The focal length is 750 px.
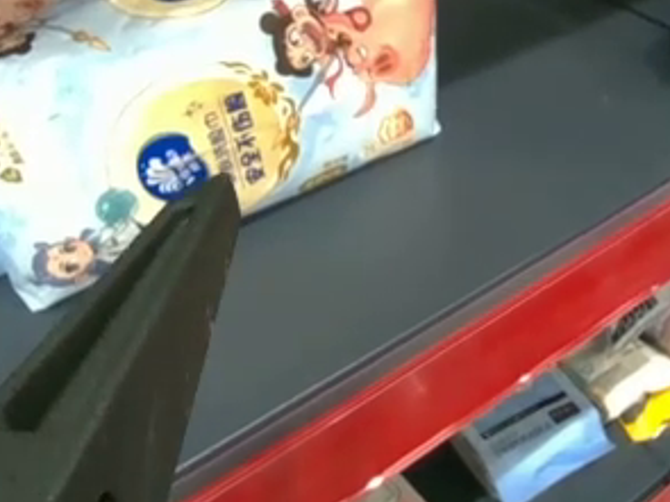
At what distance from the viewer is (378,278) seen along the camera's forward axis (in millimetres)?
309

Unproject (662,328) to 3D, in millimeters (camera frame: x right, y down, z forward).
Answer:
(309, 74, 661)

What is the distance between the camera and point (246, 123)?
1.013 ft

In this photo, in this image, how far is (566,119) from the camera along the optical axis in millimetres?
366

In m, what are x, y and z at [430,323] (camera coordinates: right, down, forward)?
(0.038, 0.028, 0.288)

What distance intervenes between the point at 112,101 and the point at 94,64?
1.4 centimetres

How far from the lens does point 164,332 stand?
105 mm

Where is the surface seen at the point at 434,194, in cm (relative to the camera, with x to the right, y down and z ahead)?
(4.7, -2.6, 34.0)

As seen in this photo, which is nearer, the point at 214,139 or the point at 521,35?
the point at 214,139

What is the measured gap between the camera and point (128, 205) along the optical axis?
1.008ft

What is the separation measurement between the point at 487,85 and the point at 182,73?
17.8cm

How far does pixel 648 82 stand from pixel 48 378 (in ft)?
1.198

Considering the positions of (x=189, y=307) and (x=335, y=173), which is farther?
(x=335, y=173)

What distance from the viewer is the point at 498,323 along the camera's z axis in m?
0.294

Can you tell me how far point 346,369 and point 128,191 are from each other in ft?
0.355

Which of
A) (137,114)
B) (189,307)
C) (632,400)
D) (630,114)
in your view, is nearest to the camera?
(189,307)

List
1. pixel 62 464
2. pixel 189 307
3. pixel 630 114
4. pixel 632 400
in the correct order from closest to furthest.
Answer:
1. pixel 62 464
2. pixel 189 307
3. pixel 630 114
4. pixel 632 400

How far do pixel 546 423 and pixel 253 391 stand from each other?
0.412m

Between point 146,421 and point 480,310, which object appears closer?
point 146,421

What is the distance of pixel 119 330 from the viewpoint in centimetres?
10.0

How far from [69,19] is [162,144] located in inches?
2.09

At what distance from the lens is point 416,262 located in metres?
0.311

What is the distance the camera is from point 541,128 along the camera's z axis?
1.189ft
